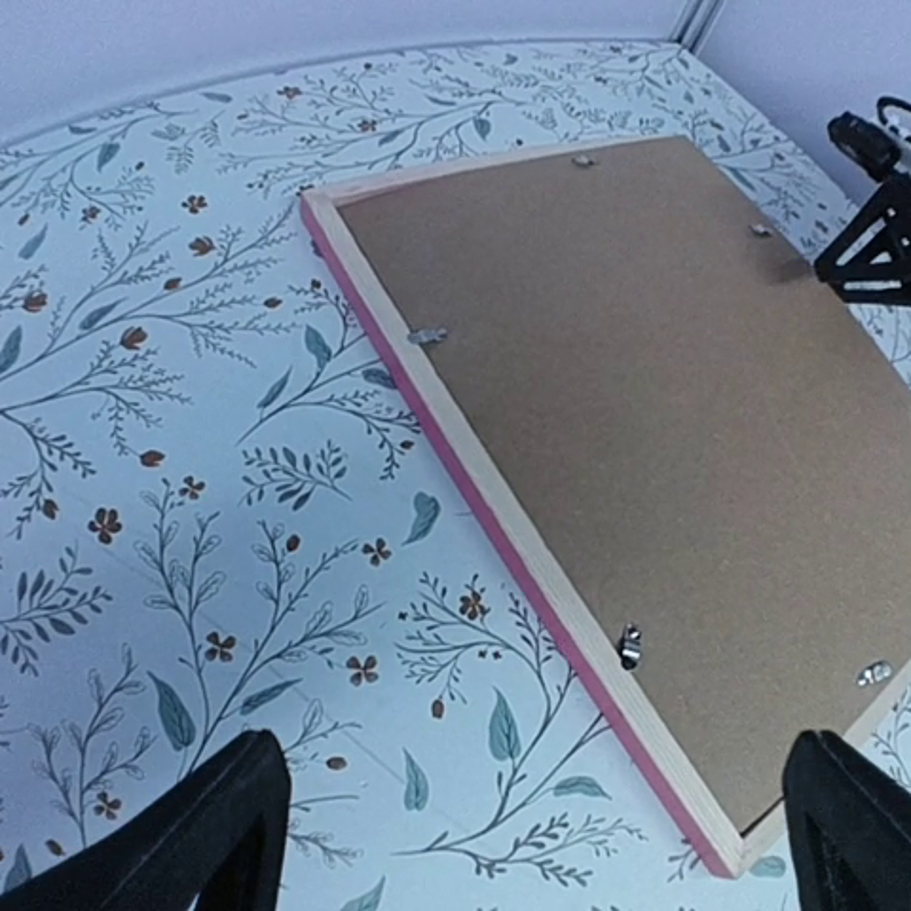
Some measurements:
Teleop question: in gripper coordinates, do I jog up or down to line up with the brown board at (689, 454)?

down

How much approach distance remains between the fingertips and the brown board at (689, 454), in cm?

25

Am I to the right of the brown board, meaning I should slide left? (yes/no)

no

